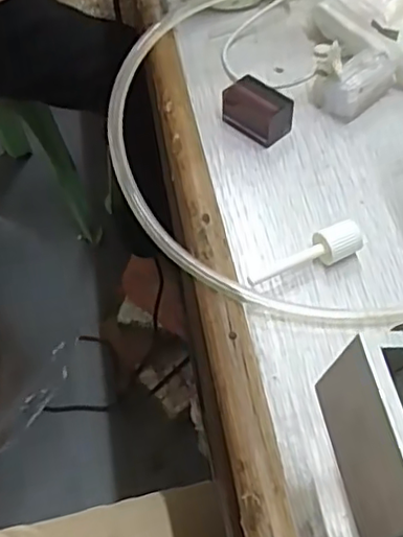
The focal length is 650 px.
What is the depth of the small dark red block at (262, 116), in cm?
39.7
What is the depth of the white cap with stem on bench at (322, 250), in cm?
33.6
